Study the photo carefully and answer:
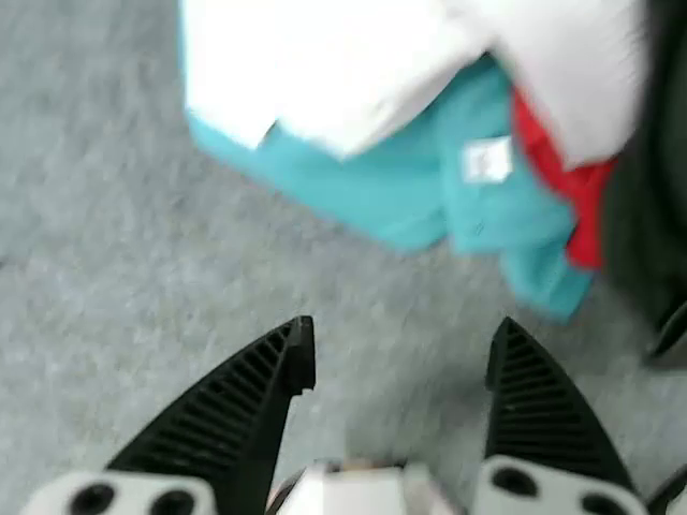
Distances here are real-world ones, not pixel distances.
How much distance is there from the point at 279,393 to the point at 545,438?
2.17 inches

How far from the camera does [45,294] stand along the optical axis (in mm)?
245

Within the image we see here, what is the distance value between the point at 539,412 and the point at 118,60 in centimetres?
20.1

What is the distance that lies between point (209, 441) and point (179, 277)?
0.516ft

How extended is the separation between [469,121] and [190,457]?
15.7cm

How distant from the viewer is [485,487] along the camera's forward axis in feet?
0.24

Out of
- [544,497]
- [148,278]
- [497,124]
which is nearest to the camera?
[544,497]

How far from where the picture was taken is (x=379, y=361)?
0.25 meters

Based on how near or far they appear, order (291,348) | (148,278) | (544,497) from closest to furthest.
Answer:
(544,497)
(291,348)
(148,278)

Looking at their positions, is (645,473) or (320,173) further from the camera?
(645,473)

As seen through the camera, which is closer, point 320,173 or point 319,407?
point 320,173

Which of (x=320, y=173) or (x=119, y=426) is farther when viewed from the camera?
(x=119, y=426)

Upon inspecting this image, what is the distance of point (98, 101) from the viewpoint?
21.0cm

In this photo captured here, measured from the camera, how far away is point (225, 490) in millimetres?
79

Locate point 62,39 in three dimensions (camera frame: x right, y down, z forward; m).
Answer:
(-0.109, -0.087, 0.200)

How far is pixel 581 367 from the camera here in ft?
0.82

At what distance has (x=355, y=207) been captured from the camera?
8.59 inches

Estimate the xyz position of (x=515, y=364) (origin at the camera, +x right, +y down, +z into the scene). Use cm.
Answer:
(4.0, 2.4, 10.6)

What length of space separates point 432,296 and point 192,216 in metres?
0.12

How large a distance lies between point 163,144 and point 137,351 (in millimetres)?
108

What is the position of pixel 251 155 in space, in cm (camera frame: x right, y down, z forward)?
(-3.3, -4.0, 20.6)

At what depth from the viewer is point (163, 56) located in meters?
0.20

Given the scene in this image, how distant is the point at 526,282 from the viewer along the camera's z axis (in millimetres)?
229
